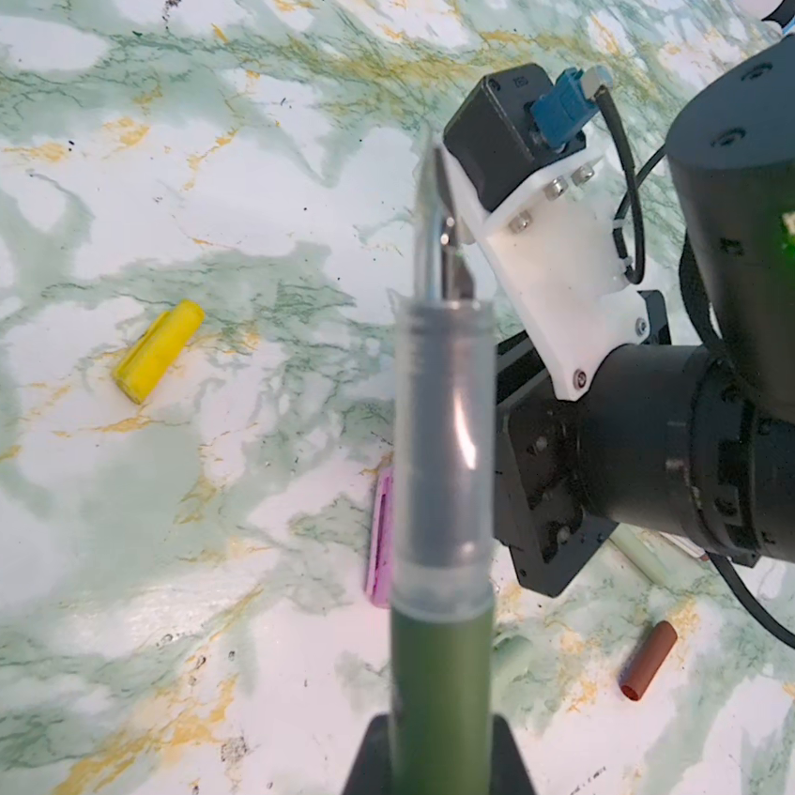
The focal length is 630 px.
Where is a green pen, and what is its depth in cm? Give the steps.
Pixel: (441, 772)
Edges: (392, 565), (490, 566)
Size in pixels = sqrt((490 - 392)^2 + (566 - 565)^2) = 98 px
True size: about 1.0 cm
Depth = focal length * true size / size in pixels = 630 * 1.0 / 98 = 6.4 cm
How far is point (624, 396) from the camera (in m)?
0.190
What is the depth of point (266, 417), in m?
0.256
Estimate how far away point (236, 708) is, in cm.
22.1
